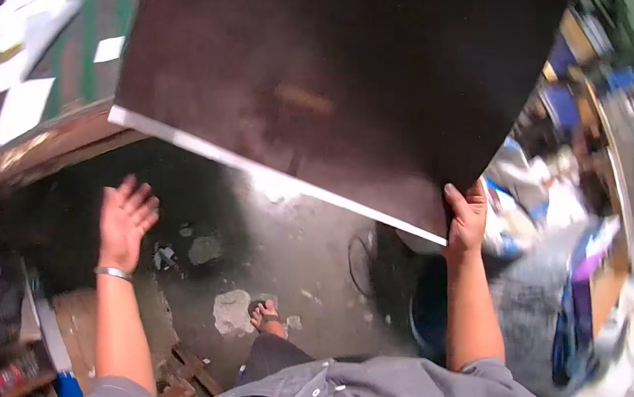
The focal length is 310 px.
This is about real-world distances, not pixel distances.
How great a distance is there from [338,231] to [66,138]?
43.87 inches

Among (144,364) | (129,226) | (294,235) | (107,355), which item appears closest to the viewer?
(107,355)

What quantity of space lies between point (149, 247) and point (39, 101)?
31.73 inches

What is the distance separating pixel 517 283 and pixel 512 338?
16.3 centimetres

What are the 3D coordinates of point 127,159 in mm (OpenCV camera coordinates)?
(-839, -170, 1176)

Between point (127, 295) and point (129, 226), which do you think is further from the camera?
point (129, 226)

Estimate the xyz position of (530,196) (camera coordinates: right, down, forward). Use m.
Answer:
(0.705, 0.003, 0.831)

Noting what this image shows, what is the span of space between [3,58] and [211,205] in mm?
986

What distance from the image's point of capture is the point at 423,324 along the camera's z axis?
4.158 feet

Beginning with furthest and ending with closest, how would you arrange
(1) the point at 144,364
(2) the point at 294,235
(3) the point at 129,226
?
(2) the point at 294,235 → (3) the point at 129,226 → (1) the point at 144,364

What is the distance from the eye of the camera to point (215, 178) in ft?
4.105

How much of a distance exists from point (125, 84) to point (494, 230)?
36.36 inches

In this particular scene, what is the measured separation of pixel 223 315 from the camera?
3.866ft

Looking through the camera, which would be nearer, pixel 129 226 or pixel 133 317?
pixel 133 317

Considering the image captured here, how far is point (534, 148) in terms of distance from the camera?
4.958 feet

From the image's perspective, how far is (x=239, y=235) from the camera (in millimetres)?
1253

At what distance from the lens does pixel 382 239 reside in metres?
1.347

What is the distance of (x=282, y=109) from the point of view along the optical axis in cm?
39.1

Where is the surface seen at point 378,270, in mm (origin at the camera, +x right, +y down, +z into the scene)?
(281, 320, 1339)

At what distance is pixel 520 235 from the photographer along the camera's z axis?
2.571 feet

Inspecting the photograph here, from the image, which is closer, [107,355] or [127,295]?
[107,355]

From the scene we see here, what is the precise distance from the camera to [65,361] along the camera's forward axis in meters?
0.842

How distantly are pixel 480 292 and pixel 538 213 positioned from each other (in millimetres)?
661
